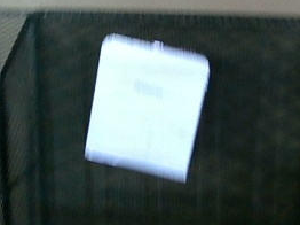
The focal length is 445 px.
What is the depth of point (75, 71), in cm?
38.0
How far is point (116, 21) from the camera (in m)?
0.371
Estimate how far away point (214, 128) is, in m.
0.383
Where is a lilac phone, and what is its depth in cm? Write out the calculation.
Pixel: (146, 107)
Edges: (94, 94), (199, 118)
Span in pixels = sqrt((199 - 94)**2 + (118 - 94)**2) = 108 px
Real span ~ 8.1 cm
Distance = focal length * real span / span in pixels = 445 * 8.1 / 108 = 33.4 cm
